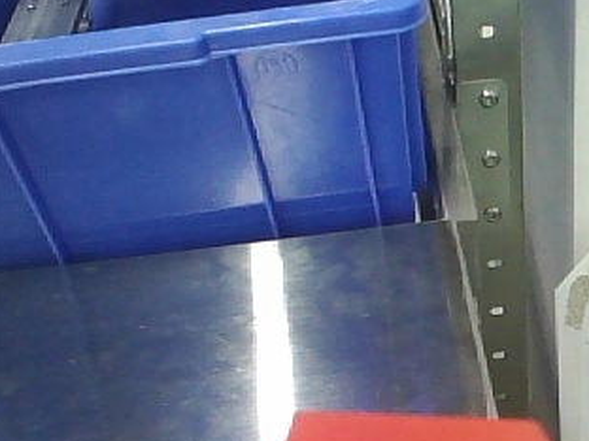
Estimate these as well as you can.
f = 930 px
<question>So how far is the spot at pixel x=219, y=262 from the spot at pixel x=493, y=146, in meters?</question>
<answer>Somewhere around 0.249 meters.</answer>
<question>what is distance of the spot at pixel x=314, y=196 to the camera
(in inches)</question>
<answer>Roughly 22.4 inches.</answer>
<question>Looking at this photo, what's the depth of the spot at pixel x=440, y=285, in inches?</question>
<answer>Estimated at 19.6 inches.</answer>
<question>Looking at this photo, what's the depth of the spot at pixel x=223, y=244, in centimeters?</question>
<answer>Depth: 59.2 centimeters.</answer>
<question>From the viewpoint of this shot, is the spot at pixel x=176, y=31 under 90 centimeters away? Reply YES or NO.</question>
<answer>YES.</answer>
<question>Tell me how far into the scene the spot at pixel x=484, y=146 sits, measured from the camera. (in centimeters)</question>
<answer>It's roughly 69.6 centimeters from the lens.</answer>
